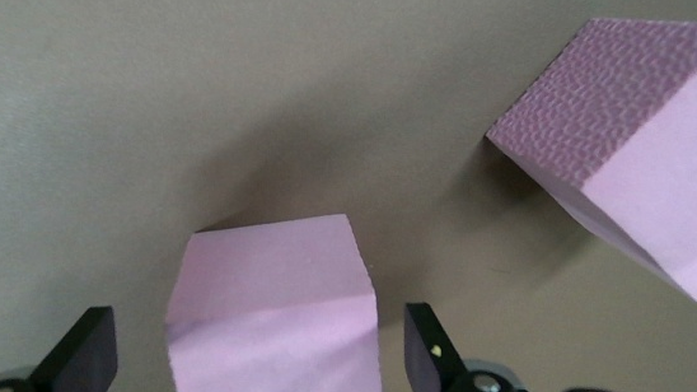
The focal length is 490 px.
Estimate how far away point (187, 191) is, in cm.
19.0
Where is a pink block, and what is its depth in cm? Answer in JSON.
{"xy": [271, 320], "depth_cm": 13.8}
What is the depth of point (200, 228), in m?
0.19
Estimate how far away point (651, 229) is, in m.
0.14
